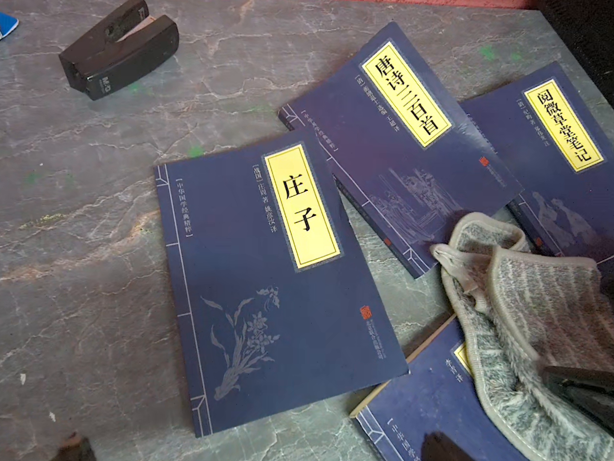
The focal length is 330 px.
Question: What is the longest measurement of the black stapler located at <130, 43> in cm?
Answer: I'd guess 10.3 centimetres.

Question: What distance is the black stapler located at <130, 43> from the camera at in cm?
Answer: Estimated at 28.4 centimetres.

Question: How far is the cloth from where the picture was taken in cm?
Answer: Maybe 24.1 centimetres.

